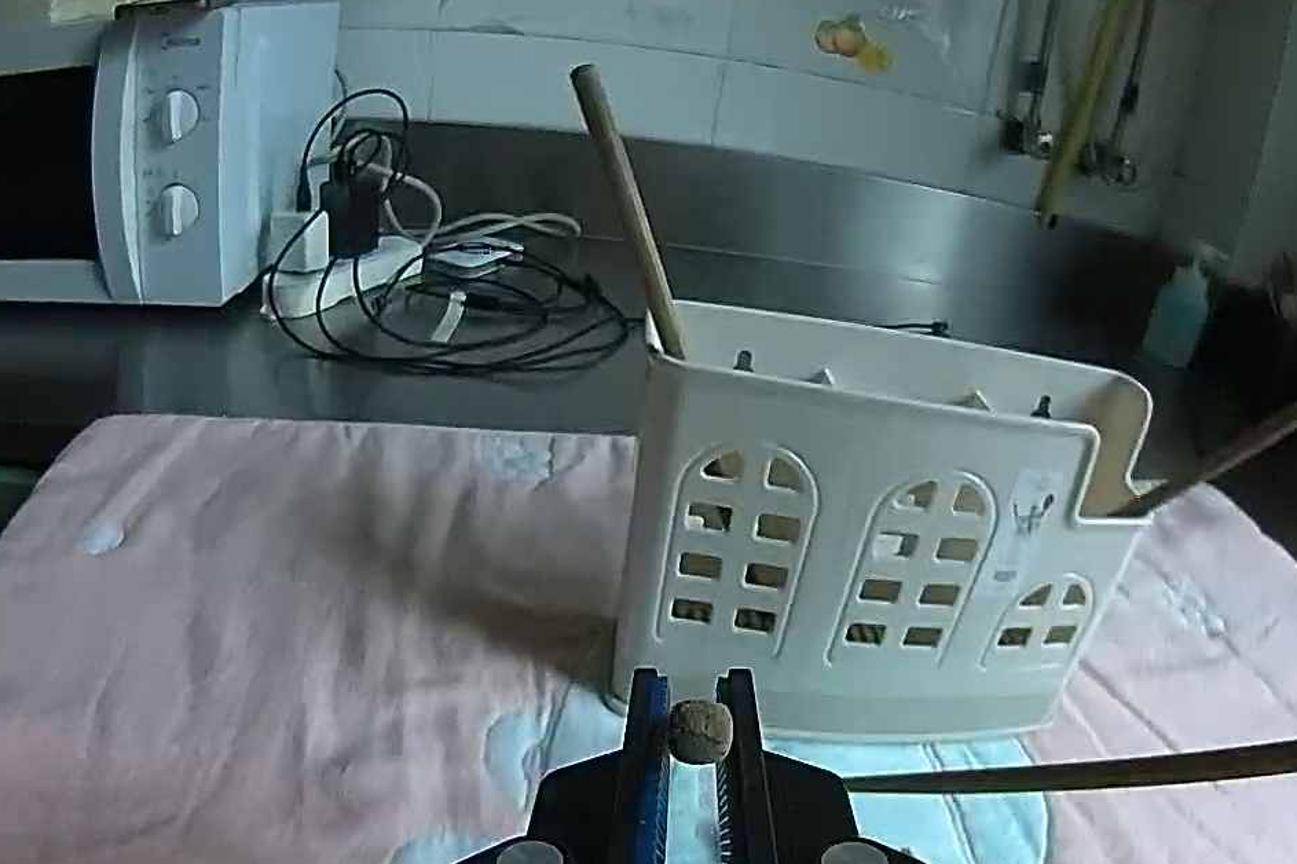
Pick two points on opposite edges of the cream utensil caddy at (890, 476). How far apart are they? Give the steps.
True span: about 15.6 cm
Edge pixels: (856, 738), (910, 333)
Apparent span = sqrt((910 - 856)^2 + (738 - 333)^2) = 409 px
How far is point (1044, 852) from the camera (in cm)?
27.4
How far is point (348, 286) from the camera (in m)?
0.655
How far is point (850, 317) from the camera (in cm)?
84.3
